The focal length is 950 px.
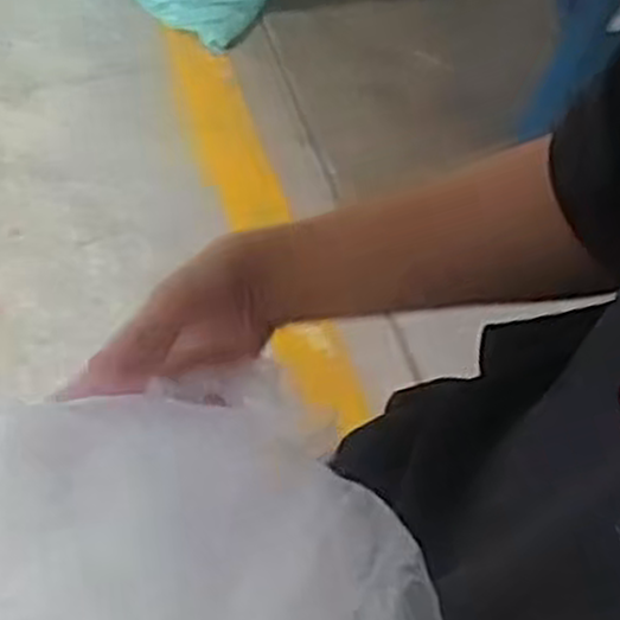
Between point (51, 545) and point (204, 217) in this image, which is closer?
point (51, 545)

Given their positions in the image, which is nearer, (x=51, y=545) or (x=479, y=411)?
(x=51, y=545)

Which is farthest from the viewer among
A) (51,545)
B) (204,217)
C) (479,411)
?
(204,217)

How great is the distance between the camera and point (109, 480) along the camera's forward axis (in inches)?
13.79

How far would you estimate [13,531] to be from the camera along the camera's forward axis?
310 millimetres

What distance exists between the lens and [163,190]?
170.9 centimetres

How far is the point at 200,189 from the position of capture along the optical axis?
5.663 ft

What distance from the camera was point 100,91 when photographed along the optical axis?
173.5 centimetres

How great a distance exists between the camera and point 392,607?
35.3cm

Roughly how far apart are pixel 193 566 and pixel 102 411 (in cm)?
8.0

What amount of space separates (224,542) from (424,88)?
67.43 inches

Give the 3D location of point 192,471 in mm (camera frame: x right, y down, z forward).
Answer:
(-46, 60, 376)

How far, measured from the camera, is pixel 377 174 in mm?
1816

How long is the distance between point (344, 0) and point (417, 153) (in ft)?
1.384

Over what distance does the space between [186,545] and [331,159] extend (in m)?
1.507

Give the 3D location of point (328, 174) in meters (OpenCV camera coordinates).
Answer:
(0.035, -0.257, 1.785)

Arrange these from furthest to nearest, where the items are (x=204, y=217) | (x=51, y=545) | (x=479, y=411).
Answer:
(x=204, y=217), (x=479, y=411), (x=51, y=545)

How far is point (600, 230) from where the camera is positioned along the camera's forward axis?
51.0 centimetres

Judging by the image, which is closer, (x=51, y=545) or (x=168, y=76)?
(x=51, y=545)

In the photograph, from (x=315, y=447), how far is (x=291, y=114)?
1455mm

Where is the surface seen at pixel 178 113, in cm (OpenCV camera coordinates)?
(-25.2, -37.7, 177.4)

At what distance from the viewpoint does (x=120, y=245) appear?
5.382 ft

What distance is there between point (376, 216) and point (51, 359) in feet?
3.673
